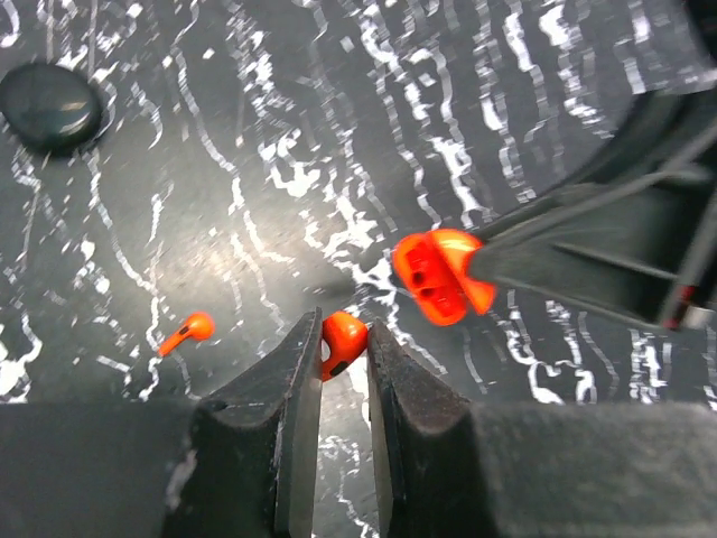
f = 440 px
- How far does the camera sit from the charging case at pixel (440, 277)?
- 21.3 cm
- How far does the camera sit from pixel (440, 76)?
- 35.4 cm
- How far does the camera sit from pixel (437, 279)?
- 21.3 cm
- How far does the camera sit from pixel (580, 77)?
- 41.5 cm
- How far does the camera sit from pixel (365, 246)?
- 31.1 cm
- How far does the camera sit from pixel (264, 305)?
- 28.0 cm
